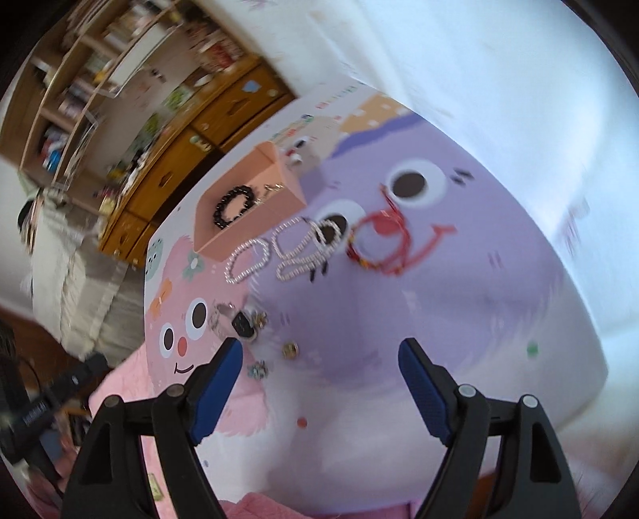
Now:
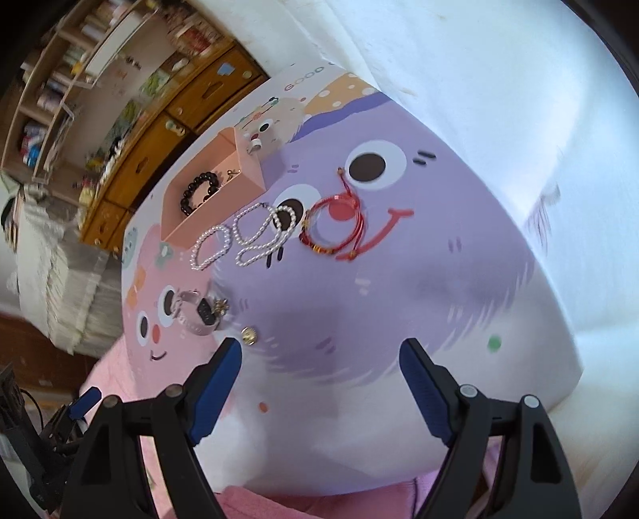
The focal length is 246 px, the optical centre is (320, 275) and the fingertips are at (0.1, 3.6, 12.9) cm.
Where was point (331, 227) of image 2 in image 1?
[377, 243]
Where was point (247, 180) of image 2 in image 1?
[290, 194]
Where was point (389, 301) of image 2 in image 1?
[436, 314]
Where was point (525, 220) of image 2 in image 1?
[555, 234]
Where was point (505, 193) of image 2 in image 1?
[535, 209]
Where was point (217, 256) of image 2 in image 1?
[255, 269]
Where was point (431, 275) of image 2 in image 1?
[473, 288]
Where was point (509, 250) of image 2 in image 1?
[542, 263]
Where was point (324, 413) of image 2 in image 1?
[368, 427]
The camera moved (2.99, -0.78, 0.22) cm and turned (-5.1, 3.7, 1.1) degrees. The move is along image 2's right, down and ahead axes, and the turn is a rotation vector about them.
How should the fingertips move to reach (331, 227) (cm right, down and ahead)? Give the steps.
In image 1: (377, 243)
Lens distortion: too large to triangulate
Estimated depth ≈ 24.0 cm
Right of the camera = (x − centre x) × depth ÷ focal length = (331 − 320) × 24.0 ÷ 246 = 1.1 cm
Down from the camera = (y − centre y) × depth ÷ focal length = (227 − 275) × 24.0 ÷ 246 = -4.7 cm
From the fingertips = (right, down, depth) − fingertips = (1.1, -4.7, 24.0) − (0.1, 3.6, 12.9) = (1.0, -8.3, 11.1) cm
Between the fingers? no
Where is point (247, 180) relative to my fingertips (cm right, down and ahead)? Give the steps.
In image 1: (290, 194)
Lens distortion: too large to triangulate
Estimated depth ≈ 26.3 cm
Right of the camera ≈ -8.5 cm
Down from the camera ≈ -11.1 cm
From the fingertips = (right, down, depth) − fingertips = (-8.5, -11.1, 26.3) − (0.1, 3.6, 12.9) = (-8.6, -14.7, 13.4) cm
Between the fingers? no
